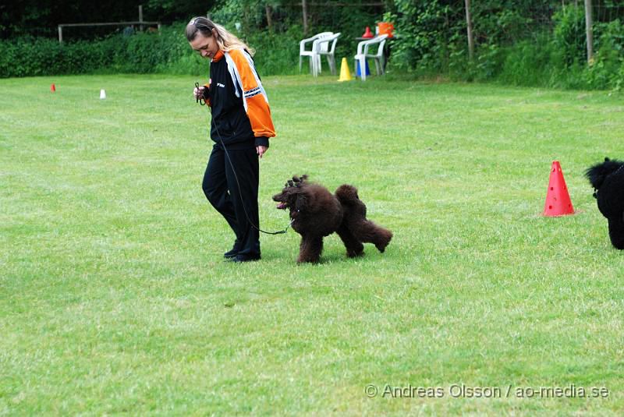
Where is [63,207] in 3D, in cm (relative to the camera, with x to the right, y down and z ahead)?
(-321, -1, 1112)

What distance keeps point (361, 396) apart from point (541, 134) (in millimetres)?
11058

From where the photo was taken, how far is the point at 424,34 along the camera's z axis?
23.0 m

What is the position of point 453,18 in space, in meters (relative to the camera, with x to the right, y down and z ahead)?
(3.77, -5.07, 22.89)

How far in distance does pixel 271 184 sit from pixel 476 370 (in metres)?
7.63

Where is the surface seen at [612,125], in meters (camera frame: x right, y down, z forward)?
(5.25, -1.46, 15.01)

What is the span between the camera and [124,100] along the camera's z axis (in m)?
24.4

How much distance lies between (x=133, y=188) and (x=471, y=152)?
211 inches

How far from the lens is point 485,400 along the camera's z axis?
440 centimetres

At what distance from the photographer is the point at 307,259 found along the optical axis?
300 inches

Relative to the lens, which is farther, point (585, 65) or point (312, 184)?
point (585, 65)

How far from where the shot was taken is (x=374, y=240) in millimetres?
7773

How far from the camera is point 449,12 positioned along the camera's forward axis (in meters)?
22.8

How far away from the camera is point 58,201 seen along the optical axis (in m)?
11.6

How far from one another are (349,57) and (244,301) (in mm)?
23977

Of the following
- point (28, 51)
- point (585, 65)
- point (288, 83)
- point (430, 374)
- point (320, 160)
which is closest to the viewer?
point (430, 374)

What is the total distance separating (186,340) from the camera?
5590 millimetres

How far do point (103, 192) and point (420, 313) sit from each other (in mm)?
7289

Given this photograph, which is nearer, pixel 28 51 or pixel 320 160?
pixel 320 160

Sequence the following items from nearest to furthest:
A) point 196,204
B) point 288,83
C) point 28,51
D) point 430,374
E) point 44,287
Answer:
1. point 430,374
2. point 44,287
3. point 196,204
4. point 288,83
5. point 28,51

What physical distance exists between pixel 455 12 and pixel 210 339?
61.2 feet

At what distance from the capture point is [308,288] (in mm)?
6750

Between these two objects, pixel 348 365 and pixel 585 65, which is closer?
pixel 348 365
